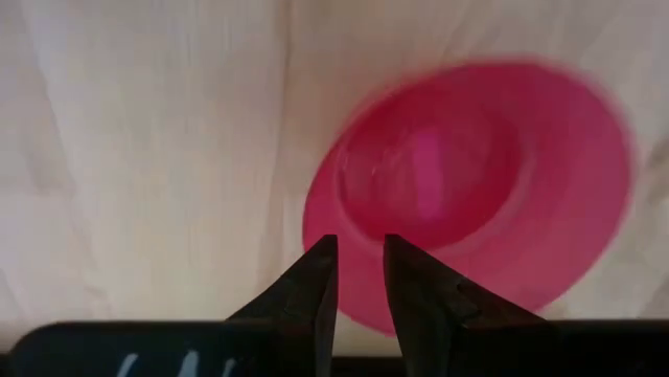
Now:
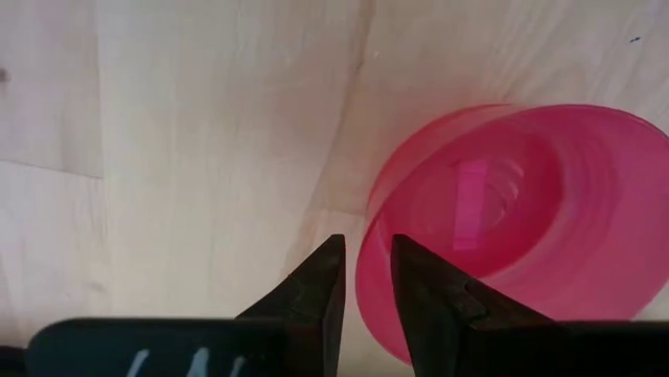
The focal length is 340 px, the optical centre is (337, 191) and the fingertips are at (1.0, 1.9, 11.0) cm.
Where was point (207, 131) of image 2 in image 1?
[158, 132]
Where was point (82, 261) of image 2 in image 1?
[74, 268]
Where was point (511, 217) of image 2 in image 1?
[468, 189]
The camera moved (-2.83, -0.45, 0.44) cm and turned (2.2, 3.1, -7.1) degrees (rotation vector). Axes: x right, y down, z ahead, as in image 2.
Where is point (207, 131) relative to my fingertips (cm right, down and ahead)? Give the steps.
Same point in image 1: (158, 132)
Lens distortion: small
Without the rotation = (158, 132) rotated by (-2.2, -3.1, 7.1) degrees = (143, 121)
Parallax in x = 143 - 207 = -64 px
Pixels from centre = 143 - 337 = -194 px
Depth = (focal length * move right - pixels from centre * move ahead) / parallax = (340 * (-2.83) - (-194) * 0.44) / (-64) = (-962.2 - (-85.36)) / (-64) = -876.84 / (-64) = 13.7 cm
Right of the camera = (x - centre x) * depth / focal length = (207 - 337) * 13.7 / 340 = -5.2 cm
Down from the camera = (y - centre y) * depth / focal length = (131 - 191) * 13.7 / 340 = -2.4 cm
From the fingertips = (right, down, depth) - fingertips = (-5.2, -2.4, 13.7) - (1.0, 1.9, 11.0) = (-6.2, -4.3, 2.7) cm
Between the fingers? no
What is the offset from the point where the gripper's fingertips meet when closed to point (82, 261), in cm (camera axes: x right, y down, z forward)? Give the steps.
Same point in image 1: (74, 268)
Lens distortion: small
Without the rotation = (74, 268) rotated by (-2.2, -3.1, 7.1) degrees = (32, 249)
Parallax in x = 32 - 82 = -50 px
Pixels from centre = 32 - 337 = -305 px
Depth = (focal length * move right - pixels from centre * move ahead) / parallax = (340 * (-2.83) - (-305) * 0.44) / (-50) = (-962.2 - (-134.2)) / (-50) = -828 / (-50) = 16.6 cm
Right of the camera ≈ -12.7 cm
Down from the camera ≈ 3.4 cm
From the fingertips = (right, down, depth) - fingertips = (-12.7, 3.4, 16.6) - (1.0, 1.9, 11.0) = (-13.7, 1.5, 5.6) cm
Between the fingers? no
